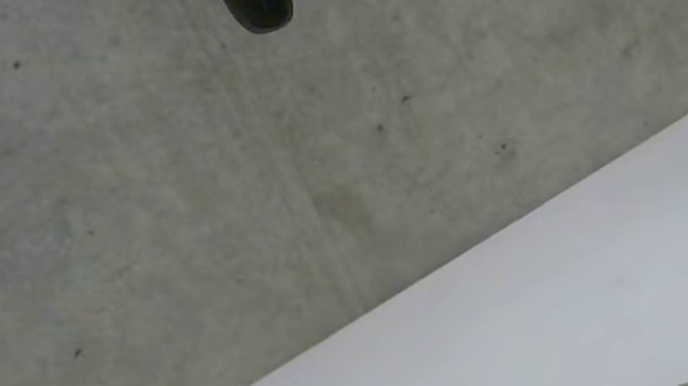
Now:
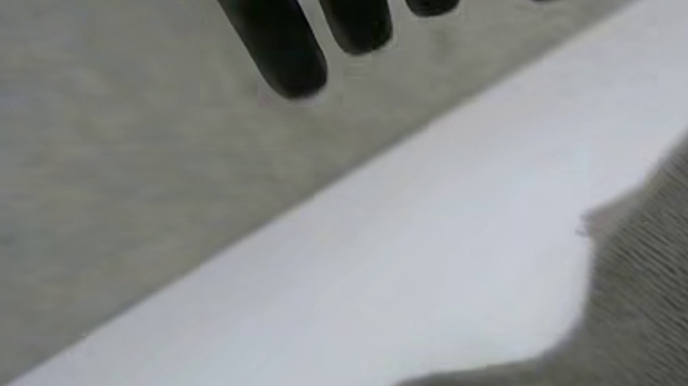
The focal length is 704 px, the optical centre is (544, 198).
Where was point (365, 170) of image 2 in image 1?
[426, 282]
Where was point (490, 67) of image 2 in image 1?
[551, 178]
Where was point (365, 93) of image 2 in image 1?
[429, 205]
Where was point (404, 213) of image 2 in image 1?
[466, 331]
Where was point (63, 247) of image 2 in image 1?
[131, 358]
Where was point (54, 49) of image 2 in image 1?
[140, 166]
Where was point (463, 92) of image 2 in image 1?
[525, 203]
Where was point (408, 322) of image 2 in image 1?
out of view
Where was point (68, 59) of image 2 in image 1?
[152, 175]
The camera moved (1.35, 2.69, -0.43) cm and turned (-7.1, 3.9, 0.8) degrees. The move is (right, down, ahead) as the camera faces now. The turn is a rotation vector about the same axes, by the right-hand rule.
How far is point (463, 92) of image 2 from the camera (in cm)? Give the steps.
In image 1: (525, 203)
Lens distortion: small
With the camera's turn undone = (525, 203) rotated by (7.1, -3.9, -0.8) degrees = (476, 116)
Shift in y = 116 − 92 = 24 px
Pixels from centre = 116 − 198 = -82 px
Depth = (focal length × move down − pixels from centre × move ahead) ÷ shift = (704 × 2.69 − (-82) × (-0.43)) ÷ 24 = (1893.76 − 35.26) ÷ 24 = 1858.5 ÷ 24 = 77.4 cm
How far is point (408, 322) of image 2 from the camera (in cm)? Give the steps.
In image 1: out of view, so can't triangulate
Estimated depth ≈ 45.4 cm
